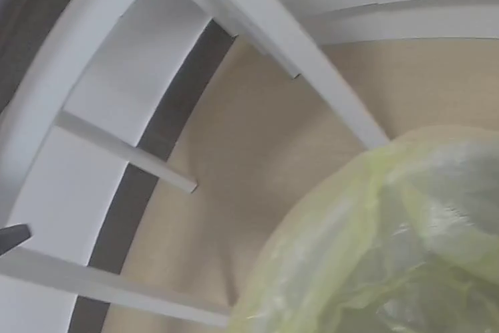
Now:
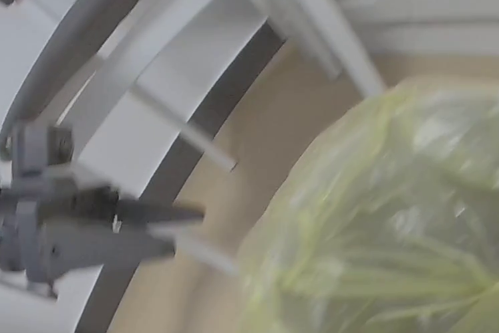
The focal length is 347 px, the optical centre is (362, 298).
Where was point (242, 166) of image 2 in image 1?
[204, 186]
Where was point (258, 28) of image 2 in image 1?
[204, 27]
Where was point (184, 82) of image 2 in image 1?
[127, 101]
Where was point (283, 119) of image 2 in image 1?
[242, 128]
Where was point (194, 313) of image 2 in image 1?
out of view
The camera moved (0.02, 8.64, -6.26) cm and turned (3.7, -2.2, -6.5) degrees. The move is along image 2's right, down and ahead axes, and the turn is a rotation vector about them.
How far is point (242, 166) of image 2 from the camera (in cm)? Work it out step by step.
Match in image 1: (204, 186)
Lens distortion: too large to triangulate
Depth ~ 76.5 cm
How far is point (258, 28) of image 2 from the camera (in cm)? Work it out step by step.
Match in image 1: (204, 27)
Lens distortion: too large to triangulate
Depth ~ 83.1 cm
